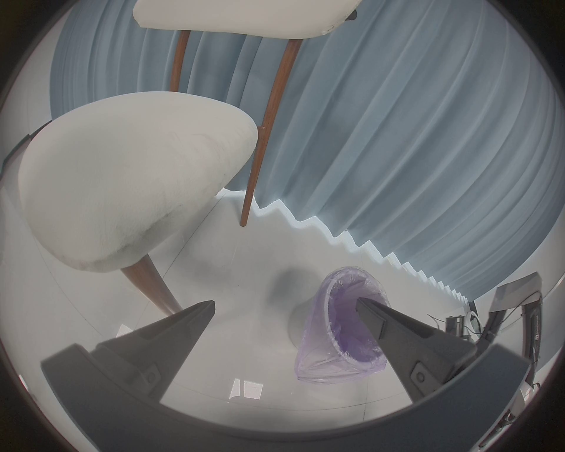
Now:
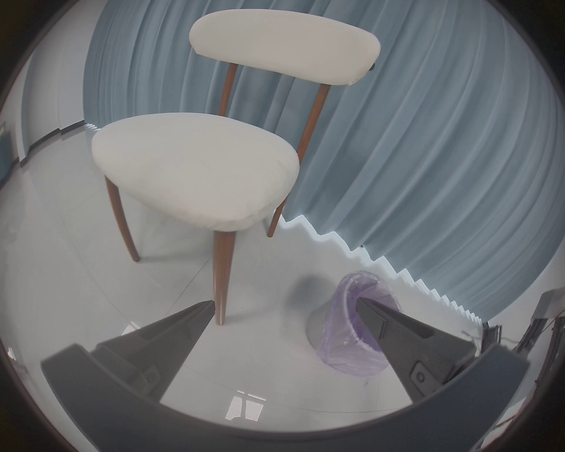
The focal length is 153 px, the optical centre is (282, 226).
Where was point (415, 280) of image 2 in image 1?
[402, 263]
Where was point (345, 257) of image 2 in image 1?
[328, 244]
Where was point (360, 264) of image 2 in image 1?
[345, 250]
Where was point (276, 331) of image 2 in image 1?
[255, 334]
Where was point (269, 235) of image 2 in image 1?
[242, 224]
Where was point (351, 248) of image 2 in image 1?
[335, 234]
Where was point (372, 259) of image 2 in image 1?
[358, 244]
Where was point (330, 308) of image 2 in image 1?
[310, 314]
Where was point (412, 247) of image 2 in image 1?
[399, 230]
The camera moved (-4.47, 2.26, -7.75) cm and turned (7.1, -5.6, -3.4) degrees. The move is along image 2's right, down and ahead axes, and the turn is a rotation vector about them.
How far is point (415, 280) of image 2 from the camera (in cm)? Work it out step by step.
Match in image 1: (402, 263)
Lens distortion: too large to triangulate
Estimated depth ≈ 79.1 cm
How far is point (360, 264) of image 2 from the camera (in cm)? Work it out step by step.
Match in image 1: (345, 250)
Lens distortion: too large to triangulate
Estimated depth ≈ 77.7 cm
